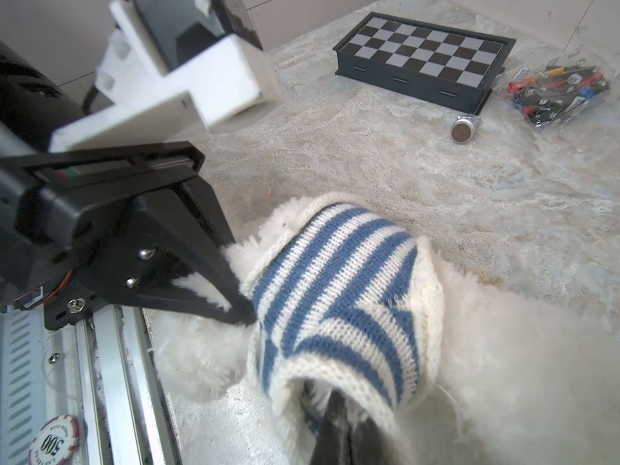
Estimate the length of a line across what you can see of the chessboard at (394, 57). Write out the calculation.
Actual size ~ 24.7 cm
Opposite edges: (335, 46), (494, 76)
Size in the image = sqrt((494 - 335)**2 + (76 - 46)**2) = 162 px
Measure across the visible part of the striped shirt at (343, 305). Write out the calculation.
Actual size ~ 6.9 cm
Opposite edges: (255, 307), (399, 305)
Size in the image = sqrt((399 - 255)**2 + (307 - 305)**2) = 144 px
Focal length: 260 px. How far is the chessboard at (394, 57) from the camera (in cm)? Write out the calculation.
Distance = focal length * actual size / size in the image = 260 * 24.7 / 162 = 39.6 cm
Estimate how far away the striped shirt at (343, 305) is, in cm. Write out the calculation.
Distance = focal length * actual size / size in the image = 260 * 6.9 / 144 = 12.5 cm
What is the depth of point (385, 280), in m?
0.11
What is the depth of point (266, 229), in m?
0.15
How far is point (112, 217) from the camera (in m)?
0.11
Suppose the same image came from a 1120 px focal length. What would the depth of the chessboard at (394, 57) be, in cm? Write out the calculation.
Distance = focal length * actual size / size in the image = 1120 * 24.7 / 162 = 170.8 cm
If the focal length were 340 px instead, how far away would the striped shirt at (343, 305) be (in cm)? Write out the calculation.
Distance = focal length * actual size / size in the image = 340 * 6.9 / 144 = 16.3 cm
